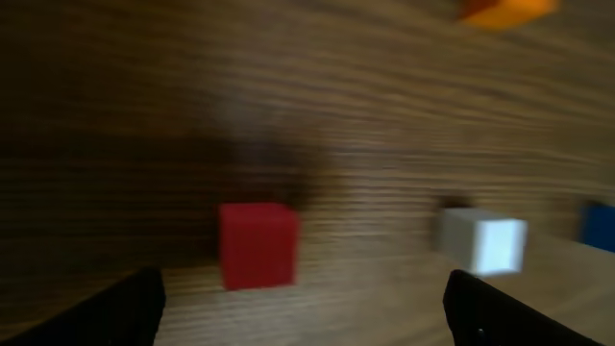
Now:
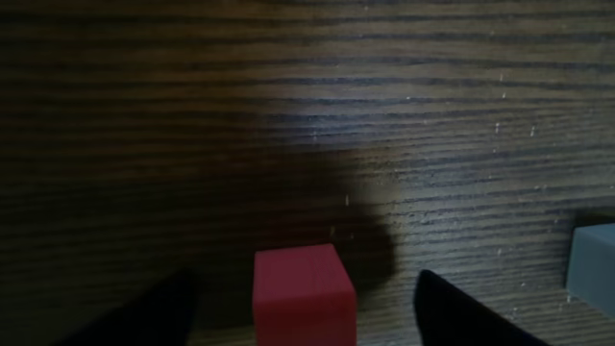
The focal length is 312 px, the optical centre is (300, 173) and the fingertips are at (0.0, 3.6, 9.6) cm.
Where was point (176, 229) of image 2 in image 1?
[161, 177]
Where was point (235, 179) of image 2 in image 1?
[213, 144]
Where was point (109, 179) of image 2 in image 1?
[115, 130]
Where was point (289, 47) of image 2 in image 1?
[261, 57]
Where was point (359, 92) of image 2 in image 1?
[307, 95]
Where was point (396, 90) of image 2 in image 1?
[331, 97]
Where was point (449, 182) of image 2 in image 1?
[361, 166]
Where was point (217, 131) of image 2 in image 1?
[204, 106]
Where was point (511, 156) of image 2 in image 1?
[403, 153]
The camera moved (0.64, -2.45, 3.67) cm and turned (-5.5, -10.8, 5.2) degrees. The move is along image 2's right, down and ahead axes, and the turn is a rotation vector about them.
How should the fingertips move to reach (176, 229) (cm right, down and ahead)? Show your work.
In image 1: (161, 177)
Lens distortion: small
Corrected for the turn = (161, 177) rotated by (5.5, 10.8, -5.2) degrees = (226, 157)
Disparity in y = 157 - 229 = -72 px
Pixels from centre = 157 - 173 = -16 px
Depth = (focal length * move down - pixels from centre * move ahead) / disparity = (312 * (-2.45) - (-16) * 3.67) / (-72) = (-764.4 - (-58.72)) / (-72) = -705.68 / (-72) = 9.8 cm
Right of the camera = (x - centre x) * depth / focal length = (176 - 300) * 9.8 / 312 = -3.9 cm
Down from the camera = (y - centre y) * depth / focal length = (229 - 173) * 9.8 / 312 = 1.8 cm
From the fingertips = (right, down, depth) - fingertips = (-3.9, 1.8, 9.8) - (0.0, 3.6, 9.6) = (-3.9, -1.8, 0.2) cm
Is that point where the fingertips would close? maybe
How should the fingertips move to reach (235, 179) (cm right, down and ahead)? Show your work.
In image 1: (213, 144)
Lens distortion: small
Corrected for the turn = (213, 144) rotated by (5.5, 10.8, -5.2) degrees = (270, 120)
Disparity in y = 120 - 179 = -59 px
Pixels from centre = 120 - 173 = -53 px
Depth = (focal length * move down - pixels from centre * move ahead) / disparity = (312 * (-2.45) - (-53) * 3.67) / (-59) = (-764.4 - (-194.51)) / (-59) = -569.89 / (-59) = 9.7 cm
Right of the camera = (x - centre x) * depth / focal length = (235 - 300) * 9.7 / 312 = -2.0 cm
Down from the camera = (y - centre y) * depth / focal length = (179 - 173) * 9.7 / 312 = 0.2 cm
From the fingertips = (right, down, depth) - fingertips = (-2.0, 0.2, 9.7) - (0.0, 3.6, 9.6) = (-2.0, -3.4, 0.1) cm
Is that point where the fingertips would close? no
